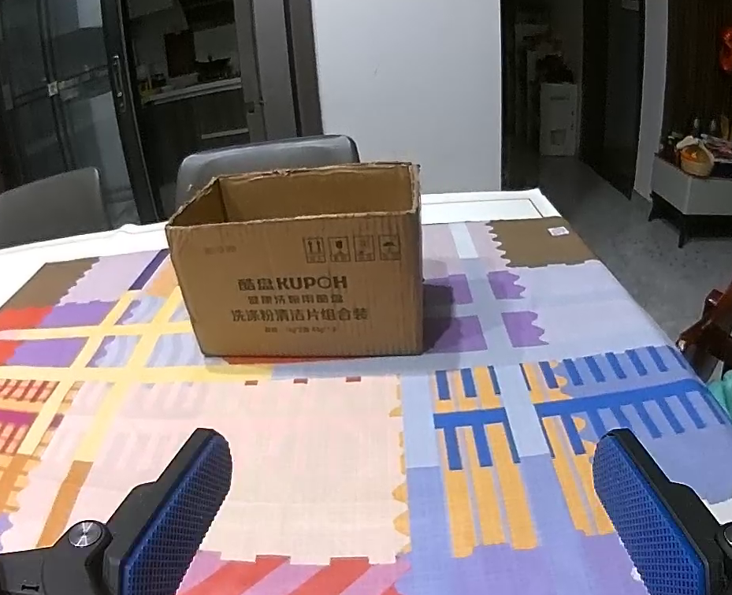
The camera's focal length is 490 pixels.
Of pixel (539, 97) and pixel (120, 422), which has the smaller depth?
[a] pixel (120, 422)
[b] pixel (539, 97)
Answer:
[a] pixel (120, 422)
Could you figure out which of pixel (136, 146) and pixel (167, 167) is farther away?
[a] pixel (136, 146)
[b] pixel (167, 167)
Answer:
[b] pixel (167, 167)
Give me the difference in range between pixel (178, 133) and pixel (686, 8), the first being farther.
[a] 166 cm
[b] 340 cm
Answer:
[a] 166 cm
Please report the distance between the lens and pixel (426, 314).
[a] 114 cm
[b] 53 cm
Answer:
[b] 53 cm
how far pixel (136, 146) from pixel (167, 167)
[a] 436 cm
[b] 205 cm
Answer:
[b] 205 cm
